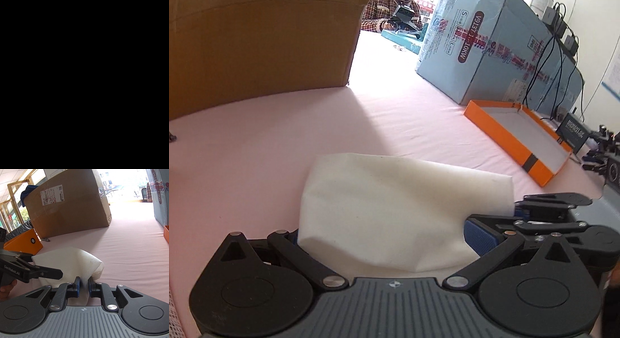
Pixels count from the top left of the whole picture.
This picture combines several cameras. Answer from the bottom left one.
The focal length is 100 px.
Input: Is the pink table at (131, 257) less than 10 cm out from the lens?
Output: no
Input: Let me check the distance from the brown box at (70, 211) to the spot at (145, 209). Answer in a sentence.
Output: It comes to 46.5 cm.
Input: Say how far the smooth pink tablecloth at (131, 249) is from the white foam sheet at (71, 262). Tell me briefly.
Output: About 14.3 cm apart.
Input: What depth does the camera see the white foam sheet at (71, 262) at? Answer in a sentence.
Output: It's roughly 14.9 cm from the lens.
